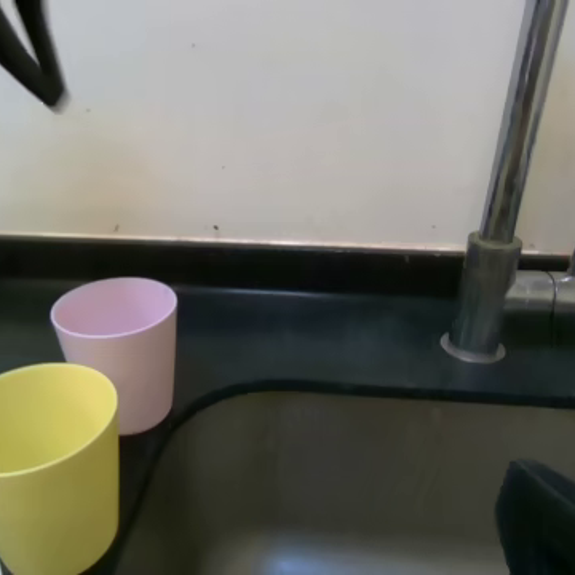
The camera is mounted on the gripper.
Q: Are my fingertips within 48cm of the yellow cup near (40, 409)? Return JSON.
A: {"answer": true}
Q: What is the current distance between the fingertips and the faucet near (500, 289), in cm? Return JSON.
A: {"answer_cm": 33.1}
